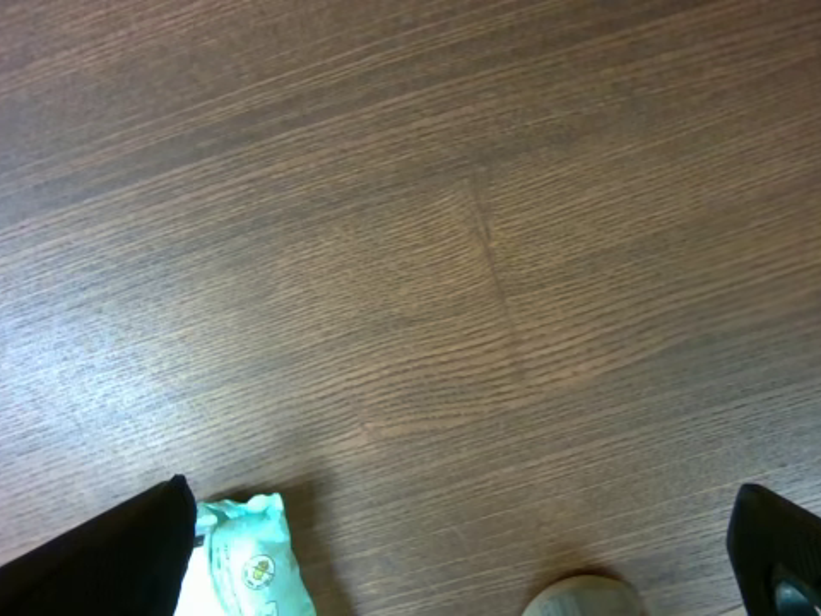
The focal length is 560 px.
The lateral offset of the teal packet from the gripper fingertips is 80 mm left.
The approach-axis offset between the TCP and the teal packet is 78 mm.
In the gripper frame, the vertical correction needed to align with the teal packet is 119 mm down.
